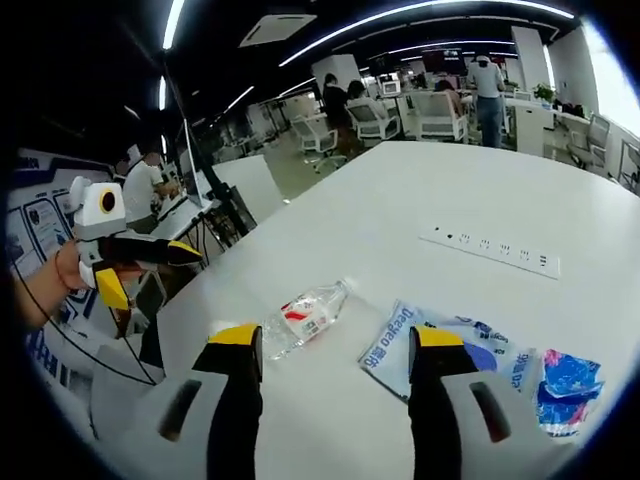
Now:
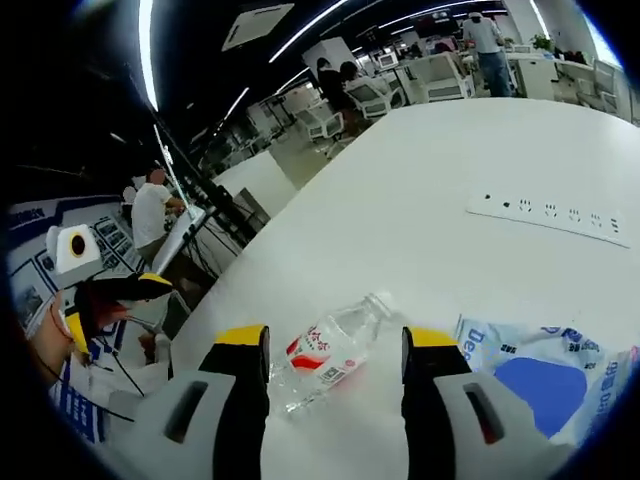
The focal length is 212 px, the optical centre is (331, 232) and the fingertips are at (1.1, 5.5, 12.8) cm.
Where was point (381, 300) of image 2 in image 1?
[348, 284]
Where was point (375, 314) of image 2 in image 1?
[344, 292]
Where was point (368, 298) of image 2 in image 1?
[340, 282]
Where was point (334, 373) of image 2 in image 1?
[312, 326]
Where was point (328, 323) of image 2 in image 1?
[311, 294]
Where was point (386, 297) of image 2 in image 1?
[351, 282]
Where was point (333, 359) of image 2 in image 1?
[313, 315]
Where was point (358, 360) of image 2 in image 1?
[329, 320]
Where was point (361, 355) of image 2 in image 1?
[331, 318]
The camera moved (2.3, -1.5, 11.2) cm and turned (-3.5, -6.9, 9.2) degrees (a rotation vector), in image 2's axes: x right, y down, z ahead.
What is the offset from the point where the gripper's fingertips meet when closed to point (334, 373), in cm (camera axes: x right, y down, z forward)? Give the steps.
Match in image 1: (312, 326)
Lens distortion: too large to triangulate
Depth ≈ 15.6 cm
Right of the camera ≈ 0.3 cm
Down from the camera ≈ 12.4 cm
From the fingertips = (right, down, depth) − fingertips = (0.3, 12.4, 15.6) − (1.1, 5.5, 12.8) = (-0.8, 6.9, 2.8) cm
Would closing now pinch that exact spot? no
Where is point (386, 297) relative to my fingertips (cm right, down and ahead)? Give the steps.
Match in image 1: (351, 282)
Lens distortion: too large to triangulate
Depth ≈ 18.8 cm
Right of the camera ≈ 5.2 cm
Down from the camera ≈ 6.1 cm
From the fingertips = (right, down, depth) − fingertips = (5.2, 6.1, 18.8) − (1.1, 5.5, 12.8) = (4.1, 0.6, 6.0) cm
Would closing now pinch that exact spot? no
